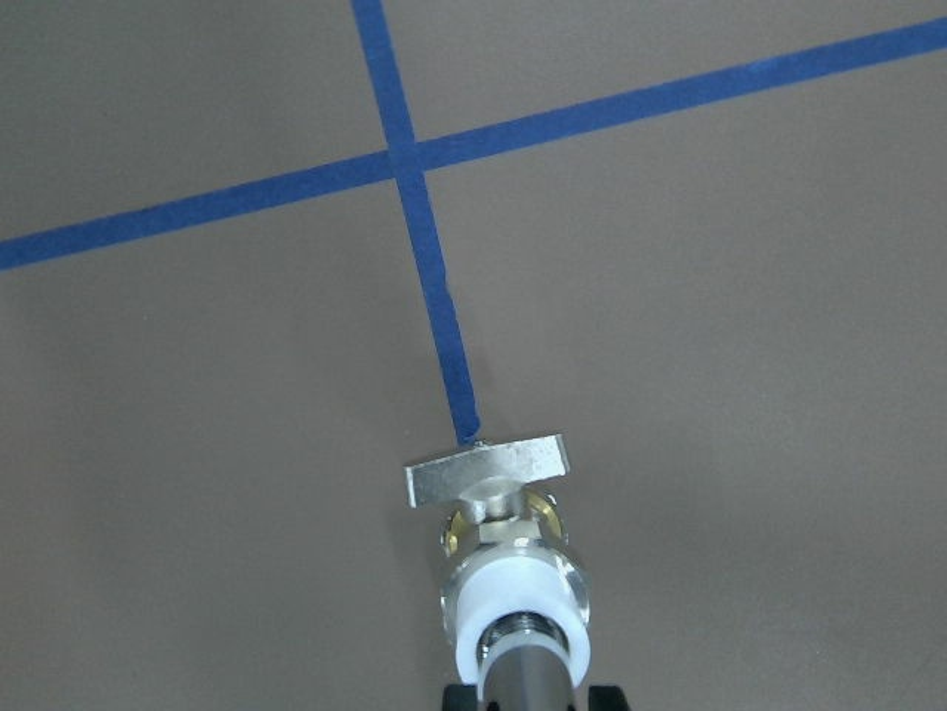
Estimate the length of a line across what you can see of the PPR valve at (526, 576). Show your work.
Real span ≈ 4.1 cm
Endpoints: (440, 591), (580, 567)
Apparent span = √((580 − 440)² + (591 − 567)²) = 142 px
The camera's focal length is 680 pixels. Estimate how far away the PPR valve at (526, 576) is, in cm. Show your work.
Depth = focal length × real span ÷ apparent span = 680 × 4.1 ÷ 142 = 19.6 cm
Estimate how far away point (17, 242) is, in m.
0.243
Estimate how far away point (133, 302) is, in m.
0.247
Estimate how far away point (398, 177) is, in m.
0.238
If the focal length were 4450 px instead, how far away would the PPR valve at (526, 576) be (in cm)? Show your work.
Depth = focal length × real span ÷ apparent span = 4450 × 4.1 ÷ 142 = 128.5 cm
